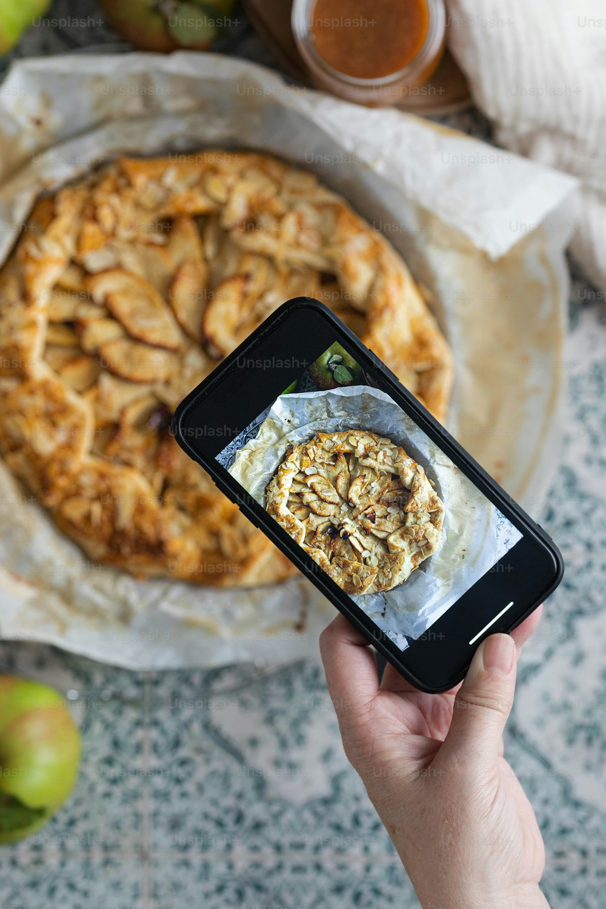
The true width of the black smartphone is 8 centimetres.
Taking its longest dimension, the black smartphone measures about 15 centimetres.
